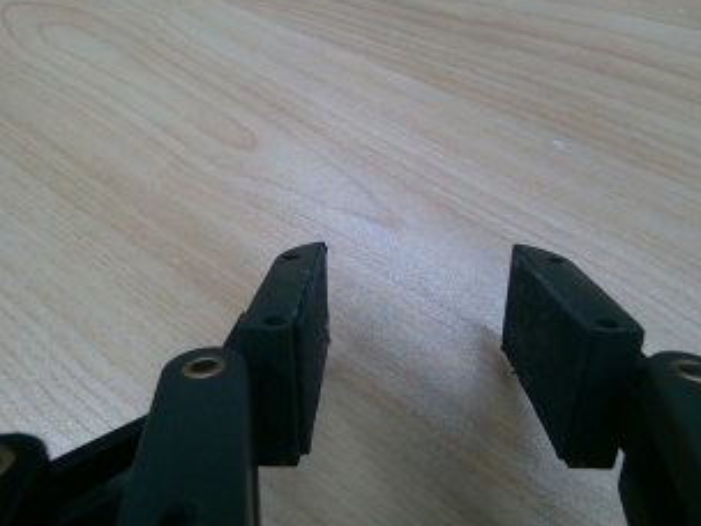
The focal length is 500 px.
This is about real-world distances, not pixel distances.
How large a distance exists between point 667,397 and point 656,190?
0.291ft

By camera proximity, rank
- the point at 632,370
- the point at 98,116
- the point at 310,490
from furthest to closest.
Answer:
the point at 98,116 > the point at 310,490 > the point at 632,370

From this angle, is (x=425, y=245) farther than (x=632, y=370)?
Yes

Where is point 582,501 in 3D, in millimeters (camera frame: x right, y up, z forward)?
(45, -47, 95)

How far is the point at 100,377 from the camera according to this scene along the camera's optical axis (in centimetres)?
11.7

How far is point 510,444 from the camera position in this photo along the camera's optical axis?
101mm

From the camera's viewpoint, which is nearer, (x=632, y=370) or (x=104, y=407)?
(x=632, y=370)

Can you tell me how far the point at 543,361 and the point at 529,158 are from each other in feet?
0.246

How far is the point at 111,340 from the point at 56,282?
24 mm

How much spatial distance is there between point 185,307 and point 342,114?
7.3 centimetres

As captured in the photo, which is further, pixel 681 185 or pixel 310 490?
pixel 681 185

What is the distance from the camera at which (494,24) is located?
0.545 feet

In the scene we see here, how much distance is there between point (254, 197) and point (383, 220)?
36mm

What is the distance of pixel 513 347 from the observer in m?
0.108

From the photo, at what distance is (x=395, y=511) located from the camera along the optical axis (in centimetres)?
9.7

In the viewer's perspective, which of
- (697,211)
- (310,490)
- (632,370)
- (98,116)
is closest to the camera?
(632,370)

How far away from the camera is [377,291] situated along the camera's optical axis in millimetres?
121

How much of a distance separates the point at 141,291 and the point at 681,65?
0.170m

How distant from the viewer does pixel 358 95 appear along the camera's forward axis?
0.154 metres

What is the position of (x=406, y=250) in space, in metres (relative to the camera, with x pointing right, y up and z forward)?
(0.014, 0.003, 0.126)

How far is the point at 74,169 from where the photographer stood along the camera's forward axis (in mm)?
149

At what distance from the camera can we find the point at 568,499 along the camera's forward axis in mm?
95

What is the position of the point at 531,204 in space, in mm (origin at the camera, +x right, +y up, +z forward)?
(48, 15, 129)
